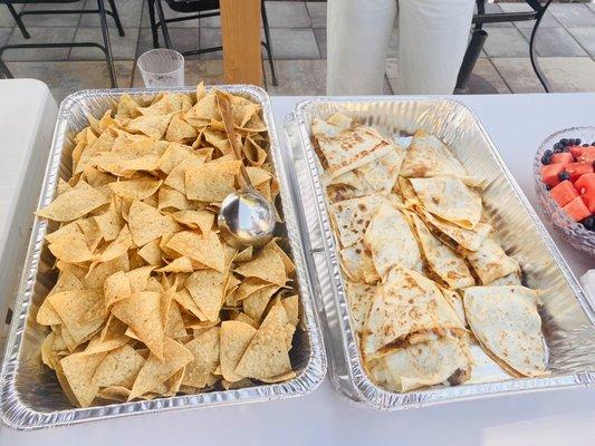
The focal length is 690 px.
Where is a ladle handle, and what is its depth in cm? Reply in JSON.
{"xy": [232, 134], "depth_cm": 92.6}
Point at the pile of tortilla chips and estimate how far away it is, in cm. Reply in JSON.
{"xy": [164, 258], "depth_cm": 82.7}
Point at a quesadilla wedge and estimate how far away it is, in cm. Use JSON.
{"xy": [405, 312], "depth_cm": 80.9}
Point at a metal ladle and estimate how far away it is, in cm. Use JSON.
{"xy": [245, 201], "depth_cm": 85.1}
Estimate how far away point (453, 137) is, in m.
1.083
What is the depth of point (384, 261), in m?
0.864
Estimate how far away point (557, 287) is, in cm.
86.7
